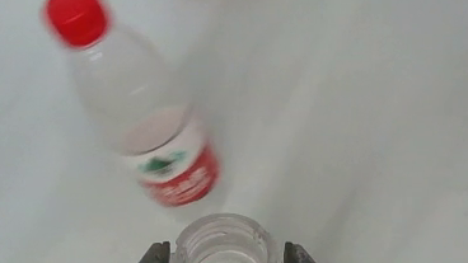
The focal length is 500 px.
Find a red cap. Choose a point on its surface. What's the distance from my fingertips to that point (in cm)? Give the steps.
Where the fingertips would meet: pixel (230, 256), depth: about 14.9 cm
Red cap: pixel (74, 9), depth: about 25.4 cm
Forward = object depth - fingertip depth = 25.4 - 14.9 = 10.5 cm
Right of the fingertips: about -8.1 cm
Down from the fingertips: about -11.5 cm
Total distance = sqrt(forward^2 + right^2 + down^2) = sqrt(10.5^2 + (-8.1)^2 + (-11.5)^2) = 17.6 cm
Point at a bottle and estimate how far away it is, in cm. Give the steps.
Location: (148, 121)
Edge pixels: (92, 117), (168, 69)
Span in pixels = sqrt((168 - 92)^2 + (117 - 69)^2) = 90 px
Actual span: about 5.8 cm
Depth = focal length * actual span / span in pixels = 500 * 5.8 / 90 = 32.2 cm
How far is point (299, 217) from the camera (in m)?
0.419
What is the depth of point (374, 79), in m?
0.463
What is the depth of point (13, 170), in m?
0.523
